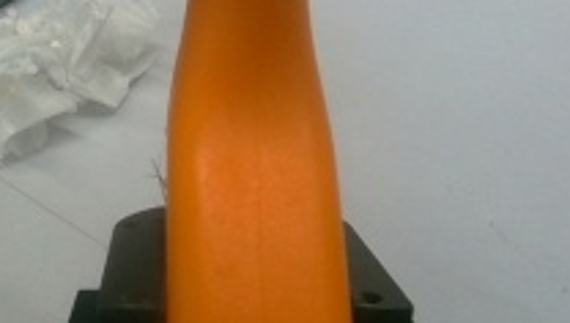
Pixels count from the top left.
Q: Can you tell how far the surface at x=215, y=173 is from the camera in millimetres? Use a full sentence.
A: Along the camera's viewing axis, the surface at x=215, y=173 is 76mm out.
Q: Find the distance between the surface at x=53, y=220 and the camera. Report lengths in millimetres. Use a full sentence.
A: From where the picture was taken, the surface at x=53, y=220 is about 247mm away.
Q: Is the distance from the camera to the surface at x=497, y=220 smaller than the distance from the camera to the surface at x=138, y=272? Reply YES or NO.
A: NO
